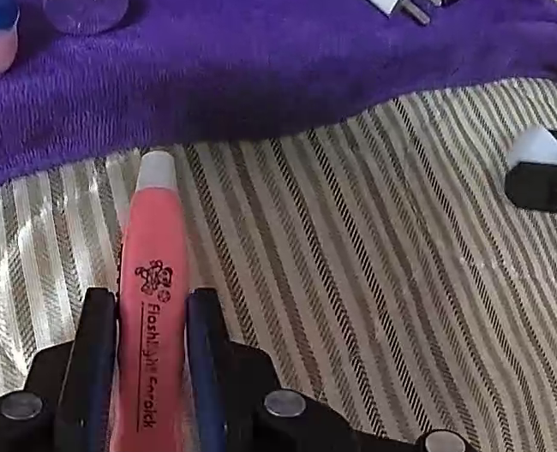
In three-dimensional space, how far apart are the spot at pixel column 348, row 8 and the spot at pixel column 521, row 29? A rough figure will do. roughly 8 centimetres
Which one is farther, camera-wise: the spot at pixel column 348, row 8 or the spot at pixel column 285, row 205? the spot at pixel column 348, row 8
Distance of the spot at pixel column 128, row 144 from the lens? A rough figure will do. roughly 16 centimetres
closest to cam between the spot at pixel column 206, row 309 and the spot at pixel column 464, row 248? the spot at pixel column 206, row 309
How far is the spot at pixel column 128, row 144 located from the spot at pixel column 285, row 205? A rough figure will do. roughly 6 centimetres
